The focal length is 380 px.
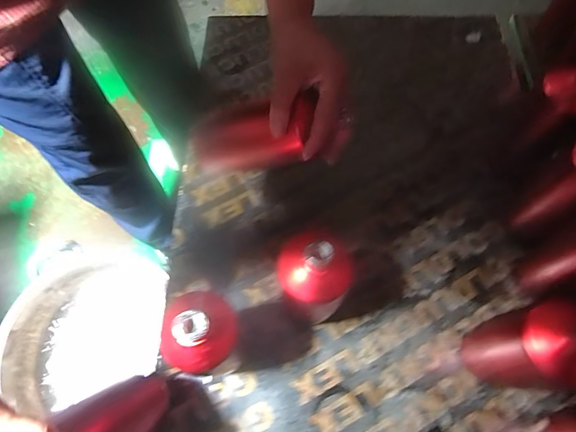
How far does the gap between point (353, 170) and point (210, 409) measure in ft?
1.377

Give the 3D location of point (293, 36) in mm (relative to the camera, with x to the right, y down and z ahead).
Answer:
(5, -178, 374)

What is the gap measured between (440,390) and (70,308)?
718 millimetres

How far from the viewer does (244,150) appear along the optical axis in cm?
65.6

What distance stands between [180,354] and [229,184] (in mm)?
338

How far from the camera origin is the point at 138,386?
416 millimetres

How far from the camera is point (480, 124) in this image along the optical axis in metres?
0.659

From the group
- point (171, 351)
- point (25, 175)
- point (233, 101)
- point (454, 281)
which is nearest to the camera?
point (171, 351)

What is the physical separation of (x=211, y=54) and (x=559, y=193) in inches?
24.99

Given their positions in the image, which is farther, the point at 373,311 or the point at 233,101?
the point at 233,101

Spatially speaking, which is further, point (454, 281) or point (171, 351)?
point (454, 281)

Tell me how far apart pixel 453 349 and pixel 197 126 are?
20.63 inches

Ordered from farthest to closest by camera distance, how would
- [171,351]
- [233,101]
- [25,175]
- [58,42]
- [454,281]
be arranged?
[25,175], [233,101], [454,281], [58,42], [171,351]

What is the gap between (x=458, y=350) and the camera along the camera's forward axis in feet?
1.693

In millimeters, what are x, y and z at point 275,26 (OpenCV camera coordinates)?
(-14, -192, 381)

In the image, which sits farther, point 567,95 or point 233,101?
point 233,101

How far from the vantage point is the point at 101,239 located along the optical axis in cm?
91.6

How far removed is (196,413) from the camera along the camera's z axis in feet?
1.616

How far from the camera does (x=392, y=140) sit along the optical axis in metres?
0.666

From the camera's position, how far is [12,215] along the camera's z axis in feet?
3.137

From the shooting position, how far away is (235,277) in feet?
1.840

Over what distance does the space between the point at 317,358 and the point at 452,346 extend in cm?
18.5

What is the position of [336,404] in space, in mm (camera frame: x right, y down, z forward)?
(63, 246, 494)
